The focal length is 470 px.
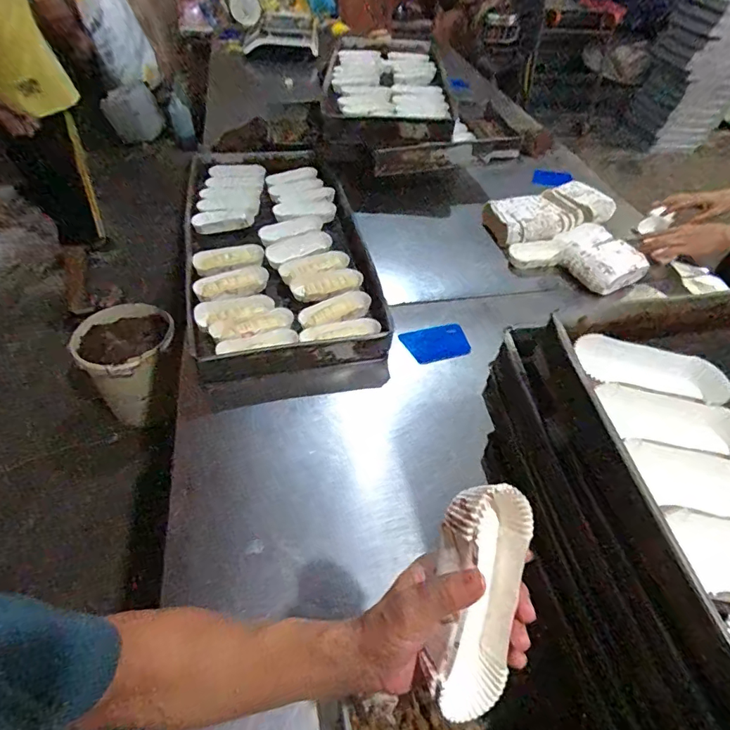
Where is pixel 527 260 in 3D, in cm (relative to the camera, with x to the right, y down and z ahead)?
(39.6, -25.5, 115.5)

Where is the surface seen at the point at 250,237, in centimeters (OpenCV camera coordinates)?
(-28.2, -31.3, 115.9)

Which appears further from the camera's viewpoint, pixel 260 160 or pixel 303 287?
pixel 260 160

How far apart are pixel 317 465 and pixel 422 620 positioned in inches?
18.26

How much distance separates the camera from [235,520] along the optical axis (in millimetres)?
695

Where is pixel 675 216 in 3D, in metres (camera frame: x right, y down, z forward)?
(0.852, -0.408, 1.296)

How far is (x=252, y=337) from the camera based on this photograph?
92.8cm

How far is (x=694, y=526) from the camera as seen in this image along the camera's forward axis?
1.257 ft

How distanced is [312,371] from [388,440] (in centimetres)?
20.1

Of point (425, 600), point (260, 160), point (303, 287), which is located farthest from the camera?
point (260, 160)

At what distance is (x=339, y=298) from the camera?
102.3 cm

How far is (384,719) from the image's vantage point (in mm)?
532

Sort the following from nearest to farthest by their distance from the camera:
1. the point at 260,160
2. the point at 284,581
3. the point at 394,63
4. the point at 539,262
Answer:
1. the point at 284,581
2. the point at 539,262
3. the point at 260,160
4. the point at 394,63

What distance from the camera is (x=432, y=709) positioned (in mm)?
525

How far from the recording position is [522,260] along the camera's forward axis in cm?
116.0

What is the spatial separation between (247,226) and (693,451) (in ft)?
3.622

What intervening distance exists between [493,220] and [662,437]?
0.900 m

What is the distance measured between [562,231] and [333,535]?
0.953 meters

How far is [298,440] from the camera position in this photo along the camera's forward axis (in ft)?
2.592

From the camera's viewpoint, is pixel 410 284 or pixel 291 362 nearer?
pixel 291 362

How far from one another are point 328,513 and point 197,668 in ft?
1.152

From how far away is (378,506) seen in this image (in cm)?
72.7

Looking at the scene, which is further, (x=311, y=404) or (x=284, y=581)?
(x=311, y=404)
